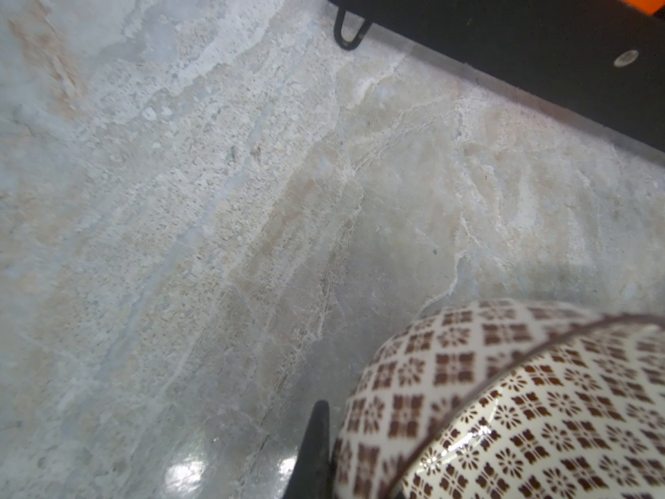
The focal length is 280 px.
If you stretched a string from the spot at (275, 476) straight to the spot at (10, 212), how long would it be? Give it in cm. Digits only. 15.5
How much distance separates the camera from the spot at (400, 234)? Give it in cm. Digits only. 15.8
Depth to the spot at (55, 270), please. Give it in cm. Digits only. 12.1
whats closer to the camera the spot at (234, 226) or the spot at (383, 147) spot at (234, 226)
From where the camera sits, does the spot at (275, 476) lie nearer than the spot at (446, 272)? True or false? true
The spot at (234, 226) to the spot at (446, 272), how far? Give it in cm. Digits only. 11.9
